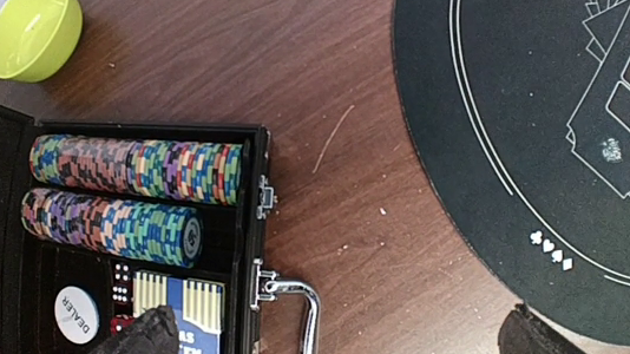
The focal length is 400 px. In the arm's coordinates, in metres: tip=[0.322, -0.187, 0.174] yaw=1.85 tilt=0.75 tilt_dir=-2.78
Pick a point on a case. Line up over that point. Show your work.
Case: at (7, 274)
Going straight down, the gripper lands at: (361, 288)
Offset right in the image ≈ -0.277 m
Offset up in the image ≈ -0.014 m (measured parallel to the ground, though from here the point appears above the landing spot)
Image right, in the arm's axes = (cos(yaw), sin(yaw)) = (cos(1.85), sin(1.85)) = (-0.276, 0.961)
Image up, in the arm's axes = (-sin(yaw), cos(yaw)) = (-0.961, -0.276)
Move = offset right × image right + offset up × image up = -0.277 × (-0.276, 0.961) + (-0.014) × (-0.961, -0.276) = (0.090, -0.262) m
Target = tip + move = (0.322, -0.187) + (0.090, -0.262) = (0.412, -0.449) m
Length of the move = √(0.090² + (-0.262)²) = 0.277 m
Lined up to begin with (within 0.02 m)? 0.277 ≥ 0.02, so no
